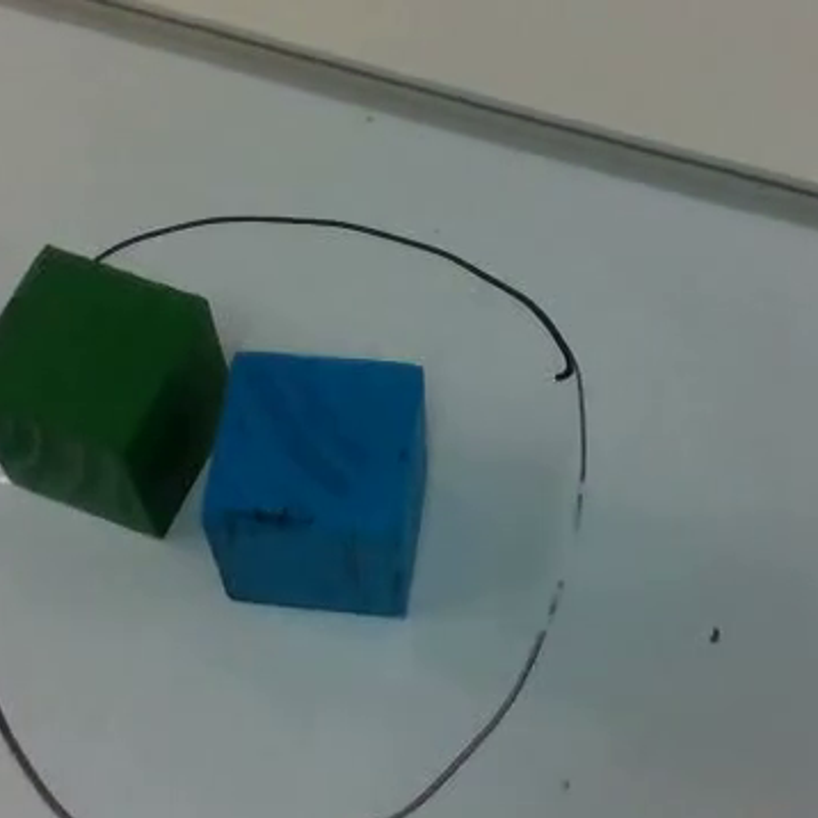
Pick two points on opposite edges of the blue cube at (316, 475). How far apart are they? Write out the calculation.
True size ≈ 6.5 cm
Edge pixels: (303, 607), (328, 359)
Apparent size = sqrt((328 - 303)^2 + (607 - 359)^2) = 249 px
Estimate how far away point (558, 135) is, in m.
0.43
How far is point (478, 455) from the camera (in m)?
0.39
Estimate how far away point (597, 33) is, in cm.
46.0
